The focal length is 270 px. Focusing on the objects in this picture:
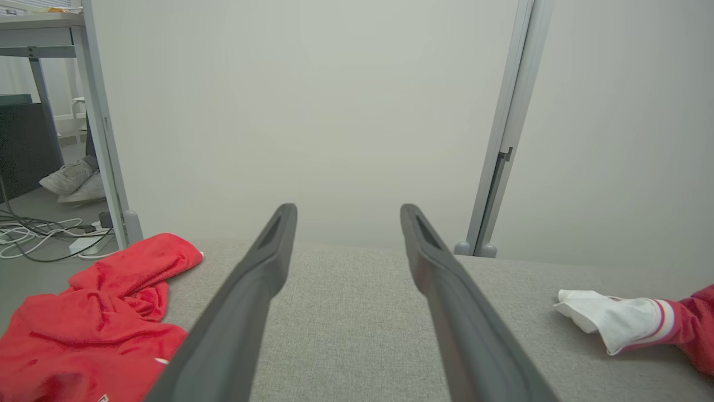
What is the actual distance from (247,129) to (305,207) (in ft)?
0.807

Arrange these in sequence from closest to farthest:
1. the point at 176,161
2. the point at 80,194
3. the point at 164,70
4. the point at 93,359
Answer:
the point at 93,359, the point at 164,70, the point at 176,161, the point at 80,194

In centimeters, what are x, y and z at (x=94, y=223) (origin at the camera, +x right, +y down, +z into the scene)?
(-111.9, 13.4, 112.7)

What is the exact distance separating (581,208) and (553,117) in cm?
25.1

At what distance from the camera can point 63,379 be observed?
0.607ft

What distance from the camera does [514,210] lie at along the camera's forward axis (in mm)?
691

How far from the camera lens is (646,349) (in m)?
0.263

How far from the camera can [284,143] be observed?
2.242 feet

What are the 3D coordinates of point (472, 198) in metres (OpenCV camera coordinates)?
(0.296, 0.015, 0.691)

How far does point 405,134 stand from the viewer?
25.60 inches

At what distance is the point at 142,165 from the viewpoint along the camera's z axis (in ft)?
2.418

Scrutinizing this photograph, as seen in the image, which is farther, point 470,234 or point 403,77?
point 470,234

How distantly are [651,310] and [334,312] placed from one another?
1.008ft

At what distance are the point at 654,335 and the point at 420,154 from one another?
49.9cm

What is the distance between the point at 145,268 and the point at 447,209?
2.042ft

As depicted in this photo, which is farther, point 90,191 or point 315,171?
point 90,191

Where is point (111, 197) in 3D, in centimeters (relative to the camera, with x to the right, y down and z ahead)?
(-78.6, 1.6, 85.3)

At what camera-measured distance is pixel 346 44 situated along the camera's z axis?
59.7cm

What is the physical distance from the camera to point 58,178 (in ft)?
3.786

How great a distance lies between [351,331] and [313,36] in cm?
58.8

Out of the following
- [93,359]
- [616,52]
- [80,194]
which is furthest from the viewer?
[80,194]

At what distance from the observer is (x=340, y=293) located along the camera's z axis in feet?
1.093

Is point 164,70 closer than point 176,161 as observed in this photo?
Yes
